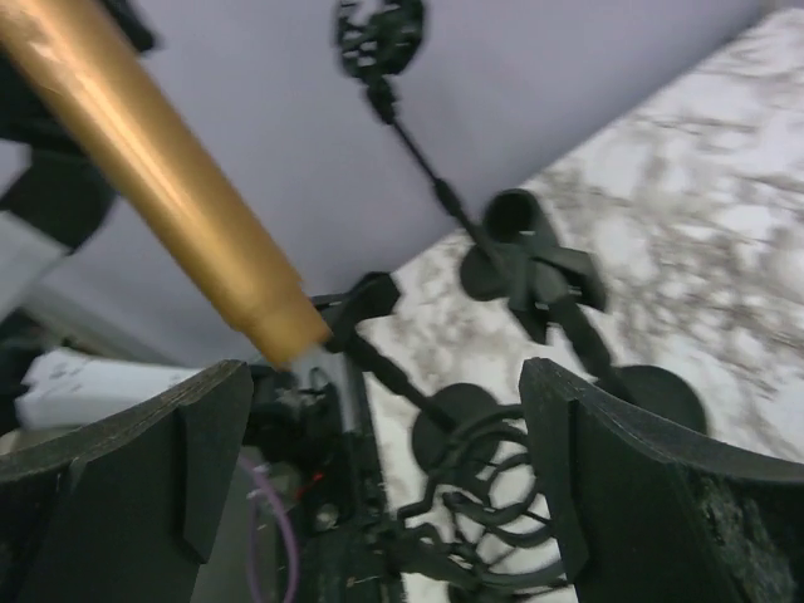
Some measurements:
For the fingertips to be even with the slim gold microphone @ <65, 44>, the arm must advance 0.083 metres.
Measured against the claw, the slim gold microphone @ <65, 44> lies left.
